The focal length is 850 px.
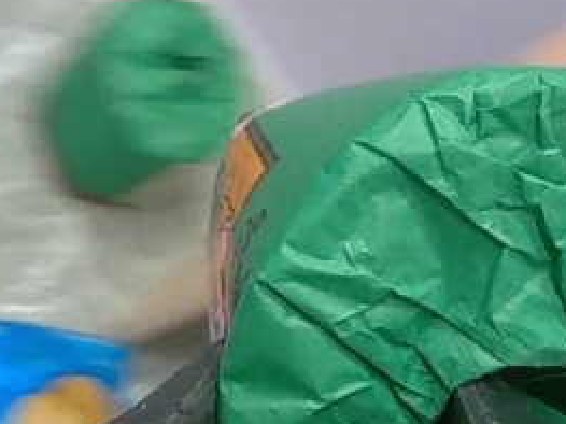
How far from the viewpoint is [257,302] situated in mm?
116

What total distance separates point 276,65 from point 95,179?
10.02 inches

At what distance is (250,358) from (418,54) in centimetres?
60.5

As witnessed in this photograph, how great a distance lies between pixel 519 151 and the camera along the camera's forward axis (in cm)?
12.0

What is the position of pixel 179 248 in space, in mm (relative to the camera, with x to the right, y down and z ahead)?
(-77, 29, 657)

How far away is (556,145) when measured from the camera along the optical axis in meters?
0.120

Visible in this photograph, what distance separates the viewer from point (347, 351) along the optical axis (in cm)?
11.5

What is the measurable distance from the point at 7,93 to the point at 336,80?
27.8cm

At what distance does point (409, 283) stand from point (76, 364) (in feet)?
1.508

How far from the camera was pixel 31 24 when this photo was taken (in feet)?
2.112

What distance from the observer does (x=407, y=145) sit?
117 millimetres

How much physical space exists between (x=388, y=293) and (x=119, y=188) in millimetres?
492

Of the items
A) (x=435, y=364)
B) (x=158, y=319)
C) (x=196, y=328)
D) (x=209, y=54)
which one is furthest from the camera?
(x=196, y=328)

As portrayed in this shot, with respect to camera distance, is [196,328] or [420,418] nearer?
[420,418]

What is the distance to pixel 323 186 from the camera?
0.117 metres

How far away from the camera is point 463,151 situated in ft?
0.384

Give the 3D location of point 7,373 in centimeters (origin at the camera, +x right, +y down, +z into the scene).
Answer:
(-15.7, 9.3, 50.0)

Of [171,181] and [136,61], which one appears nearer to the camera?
[136,61]

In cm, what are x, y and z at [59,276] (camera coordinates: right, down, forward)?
(-15.0, 4.4, 59.0)

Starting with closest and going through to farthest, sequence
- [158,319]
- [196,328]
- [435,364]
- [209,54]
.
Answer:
[435,364]
[158,319]
[209,54]
[196,328]

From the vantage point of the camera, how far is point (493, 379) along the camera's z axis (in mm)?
118
